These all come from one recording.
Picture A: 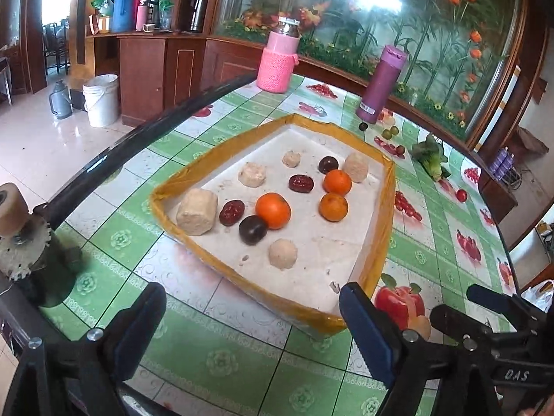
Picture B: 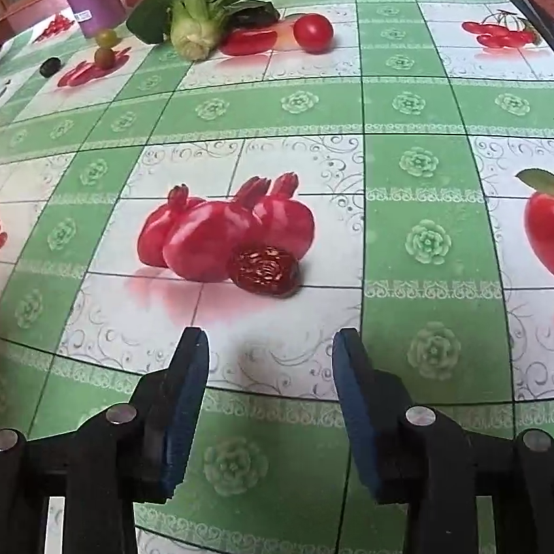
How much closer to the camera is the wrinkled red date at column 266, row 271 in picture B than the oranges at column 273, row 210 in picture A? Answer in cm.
5.4 cm.

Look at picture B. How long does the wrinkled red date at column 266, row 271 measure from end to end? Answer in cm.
3.0 cm.

